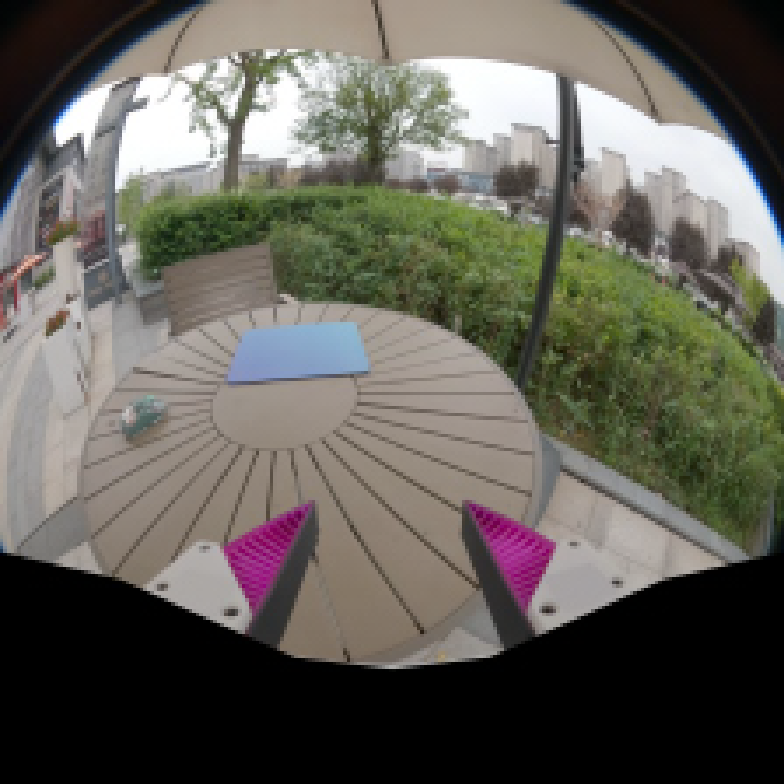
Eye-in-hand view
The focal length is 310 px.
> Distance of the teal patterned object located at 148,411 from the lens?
36.9 cm
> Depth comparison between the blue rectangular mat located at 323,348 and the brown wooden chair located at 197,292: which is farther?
the brown wooden chair
